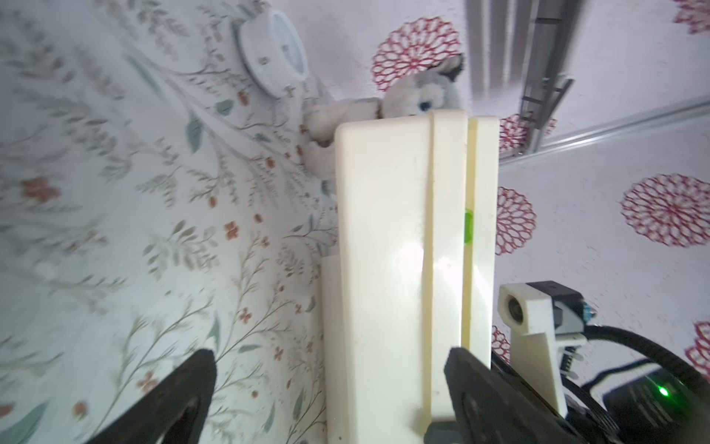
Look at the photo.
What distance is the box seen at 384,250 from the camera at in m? It's roughly 0.159 metres from the lens.
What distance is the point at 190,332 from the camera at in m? It's roughly 0.199 metres from the lens.
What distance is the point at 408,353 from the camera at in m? It's roughly 0.168 metres from the lens.
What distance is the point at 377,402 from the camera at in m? It's roughly 0.170 metres from the lens.
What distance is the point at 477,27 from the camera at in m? It's roughly 0.456 metres from the lens.
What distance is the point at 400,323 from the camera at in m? It's roughly 0.165 metres from the lens.
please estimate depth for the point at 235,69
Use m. Around 0.295 metres.
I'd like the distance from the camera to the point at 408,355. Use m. The depth is 0.168 metres.
